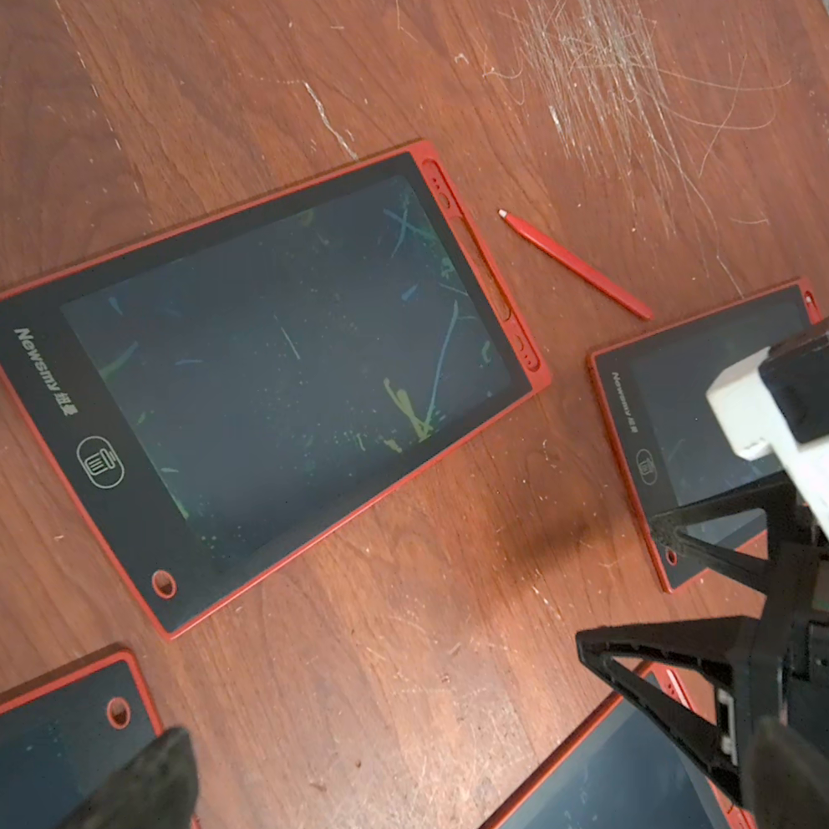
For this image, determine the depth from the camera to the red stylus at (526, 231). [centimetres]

around 32.5 cm

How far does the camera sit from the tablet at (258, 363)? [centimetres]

around 25.6 cm

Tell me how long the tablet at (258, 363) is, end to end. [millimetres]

around 218 mm

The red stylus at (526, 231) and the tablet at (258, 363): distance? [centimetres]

around 16.5 cm

